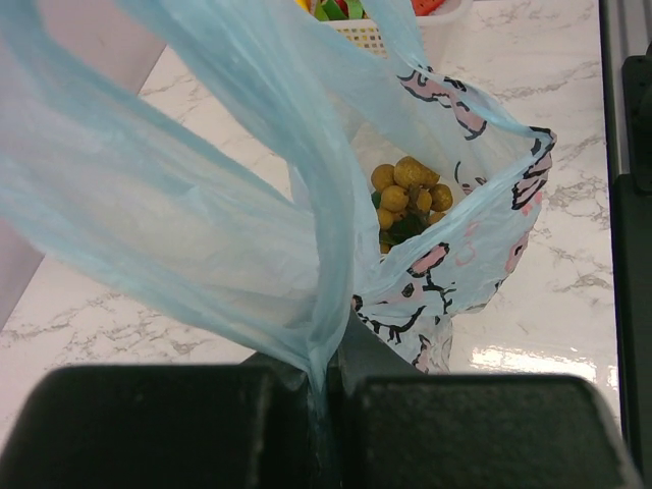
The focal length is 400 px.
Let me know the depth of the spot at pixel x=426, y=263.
15.8 cm.
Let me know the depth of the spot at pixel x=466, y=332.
39.2 cm.
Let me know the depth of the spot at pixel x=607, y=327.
36.6 cm.
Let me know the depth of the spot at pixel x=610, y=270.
38.8 cm.
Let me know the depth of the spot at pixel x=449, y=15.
44.6 cm.
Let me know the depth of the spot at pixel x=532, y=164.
17.1 cm.
